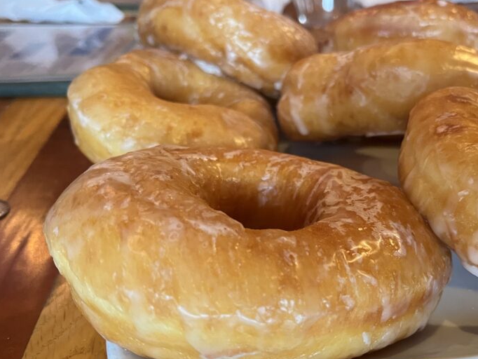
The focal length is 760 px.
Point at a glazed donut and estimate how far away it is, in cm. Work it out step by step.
Pixel: (242, 257)
Opposite edges: (48, 238), (446, 278)
Size in pixels = sqrt((446 - 48)^2 + (278 - 238)^2) = 400 px
Real size ≈ 10.8 cm
Distance from the camera = focal length * real size / size in pixels = 760 * 10.8 / 400 = 20.5 cm
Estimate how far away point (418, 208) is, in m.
0.235
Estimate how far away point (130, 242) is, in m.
0.201
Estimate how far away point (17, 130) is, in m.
0.352
